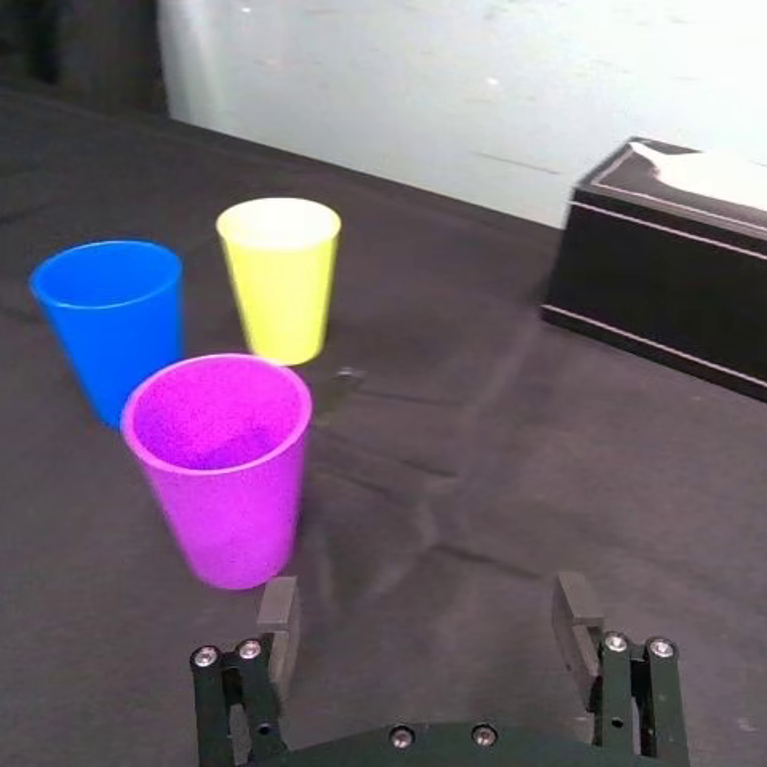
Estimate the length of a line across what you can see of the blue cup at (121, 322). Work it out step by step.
Physical size ~ 6.0 cm
Endpoints: (65, 352), (180, 291)
Size in the image = sqrt((180 - 65)**2 + (352 - 291)**2) = 130 px
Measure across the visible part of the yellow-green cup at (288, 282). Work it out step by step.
Physical size ~ 5.6 cm
Endpoints: (230, 282), (333, 282)
Size in the image = 333 - 230 = 103 px
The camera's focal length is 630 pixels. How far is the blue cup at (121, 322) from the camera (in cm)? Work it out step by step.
Depth = focal length * physical size / size in the image = 630 * 6.0 / 130 = 29.1 cm
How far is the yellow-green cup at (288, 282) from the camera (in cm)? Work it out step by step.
Depth = focal length * physical size / size in the image = 630 * 5.6 / 103 = 34.3 cm
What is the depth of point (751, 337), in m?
0.358
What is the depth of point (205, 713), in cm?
14.0
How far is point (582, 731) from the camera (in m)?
0.224
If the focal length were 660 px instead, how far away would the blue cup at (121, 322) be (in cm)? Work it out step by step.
Depth = focal length * physical size / size in the image = 660 * 6.0 / 130 = 30.5 cm
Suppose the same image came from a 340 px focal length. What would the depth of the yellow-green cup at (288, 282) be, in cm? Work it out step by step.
Depth = focal length * physical size / size in the image = 340 * 5.6 / 103 = 18.5 cm
